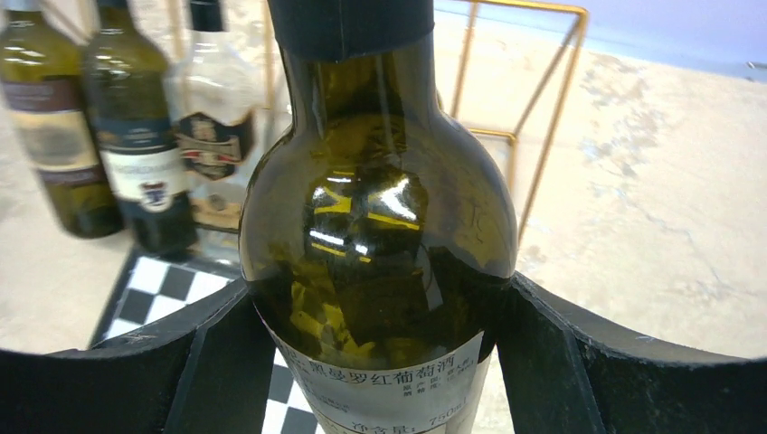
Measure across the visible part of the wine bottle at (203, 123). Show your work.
Physical size: about 7.0 cm
Opposite edges: (174, 126), (255, 119)
Size in the image = sqrt((255 - 174)^2 + (126 - 119)^2) = 81 px
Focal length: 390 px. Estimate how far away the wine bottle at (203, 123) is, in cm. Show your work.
Depth = focal length * physical size / size in the image = 390 * 7.0 / 81 = 33.7 cm
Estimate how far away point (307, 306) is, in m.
0.09
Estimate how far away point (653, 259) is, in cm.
44.5
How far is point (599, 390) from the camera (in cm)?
7.0
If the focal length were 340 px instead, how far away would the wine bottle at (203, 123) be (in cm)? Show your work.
Depth = focal length * physical size / size in the image = 340 * 7.0 / 81 = 29.4 cm
